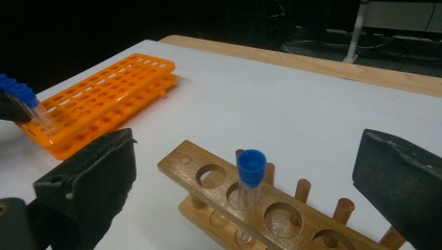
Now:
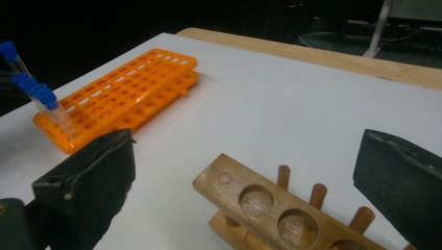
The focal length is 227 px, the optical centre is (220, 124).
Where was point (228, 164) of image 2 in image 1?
[190, 148]
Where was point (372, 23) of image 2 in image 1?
[350, 32]
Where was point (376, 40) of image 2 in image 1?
[353, 47]
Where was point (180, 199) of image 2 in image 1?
[154, 189]
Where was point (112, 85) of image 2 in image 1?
[92, 87]
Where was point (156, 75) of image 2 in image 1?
[136, 77]
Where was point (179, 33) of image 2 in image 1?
[162, 40]
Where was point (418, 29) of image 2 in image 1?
[391, 38]
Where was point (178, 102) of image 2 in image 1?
[157, 103]
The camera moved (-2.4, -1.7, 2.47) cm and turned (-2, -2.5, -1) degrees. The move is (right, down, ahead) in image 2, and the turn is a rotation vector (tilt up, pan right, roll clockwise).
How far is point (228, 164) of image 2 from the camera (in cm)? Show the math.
In image 1: (190, 148)
Lens distortion: small
Corrected for the turn = (190, 148) rotated by (2, 2.5, 1) degrees = (200, 139)
Parallax in x = 200 - 228 = -28 px
Pixels from centre = 200 - 220 = -20 px
Depth = (focal length * move right - pixels from centre * move ahead) / parallax = (227 * (-2.4) - (-20) * 2.47) / (-28) = (-544.8 - (-49.4)) / (-28) = -495.4 / (-28) = 17.7 cm
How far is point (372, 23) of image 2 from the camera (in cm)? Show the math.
In image 1: (350, 32)
Lens distortion: small
Corrected for the turn = (350, 32) rotated by (2, 2.5, 1) degrees = (367, 22)
Parallax in x = 367 - 372 = -5 px, too small to triangulate
Depth ≈ 184.6 cm
